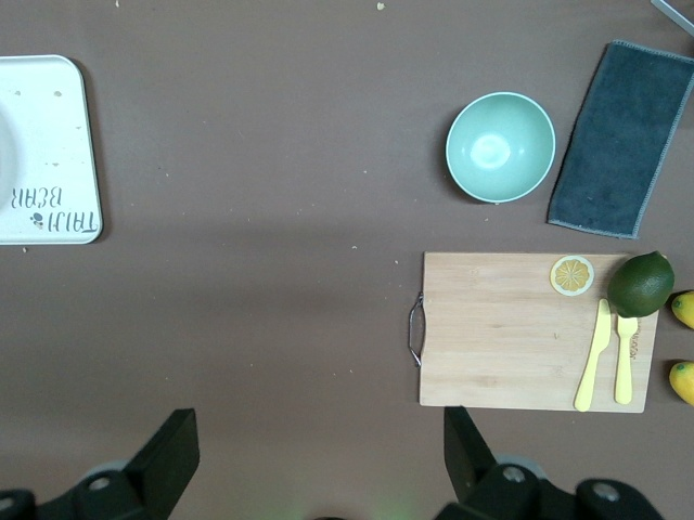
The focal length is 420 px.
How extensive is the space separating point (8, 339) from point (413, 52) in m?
0.768

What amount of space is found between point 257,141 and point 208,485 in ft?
1.879

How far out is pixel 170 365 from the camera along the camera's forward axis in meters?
0.666

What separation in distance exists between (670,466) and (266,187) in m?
0.737

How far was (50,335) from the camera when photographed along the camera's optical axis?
671 mm

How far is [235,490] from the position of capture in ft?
2.307

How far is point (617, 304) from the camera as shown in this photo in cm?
54.5

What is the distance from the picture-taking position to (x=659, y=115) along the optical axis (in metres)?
0.539

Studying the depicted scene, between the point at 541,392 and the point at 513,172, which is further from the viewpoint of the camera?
the point at 541,392

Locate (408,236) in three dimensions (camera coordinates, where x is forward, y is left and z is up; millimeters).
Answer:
(598, -84, 35)

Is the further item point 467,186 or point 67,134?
point 67,134

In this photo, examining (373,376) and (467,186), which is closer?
(467,186)

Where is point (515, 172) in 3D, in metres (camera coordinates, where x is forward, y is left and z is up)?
(0.550, -0.219, 0.117)

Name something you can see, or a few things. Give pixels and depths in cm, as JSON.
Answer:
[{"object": "cutting board", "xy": [510, 330], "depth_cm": 60.1}]

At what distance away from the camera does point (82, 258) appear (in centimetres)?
64.1

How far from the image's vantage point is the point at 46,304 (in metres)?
0.660

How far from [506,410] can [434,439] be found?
121mm

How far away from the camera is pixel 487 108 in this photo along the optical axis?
53.2 centimetres
